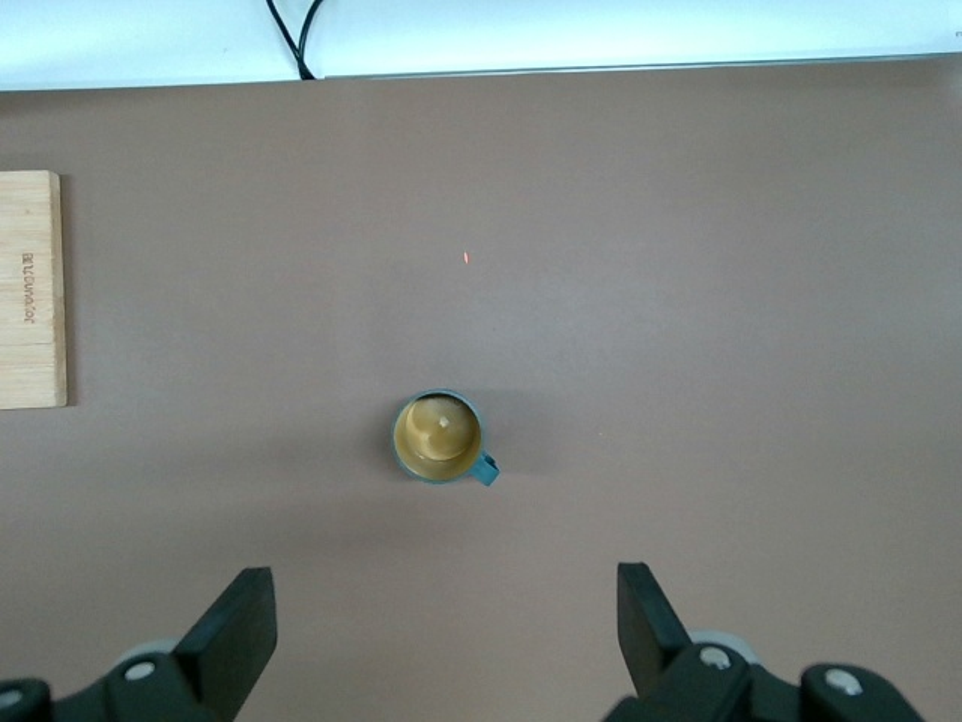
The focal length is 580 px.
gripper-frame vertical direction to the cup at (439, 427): down
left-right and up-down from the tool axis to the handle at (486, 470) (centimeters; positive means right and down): (1.6, 7.8)
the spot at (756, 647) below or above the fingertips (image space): below
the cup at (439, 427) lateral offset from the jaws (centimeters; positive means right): -3.1
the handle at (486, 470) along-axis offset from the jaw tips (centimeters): 35.4
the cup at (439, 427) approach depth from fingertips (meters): 0.432
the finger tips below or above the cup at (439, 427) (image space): below
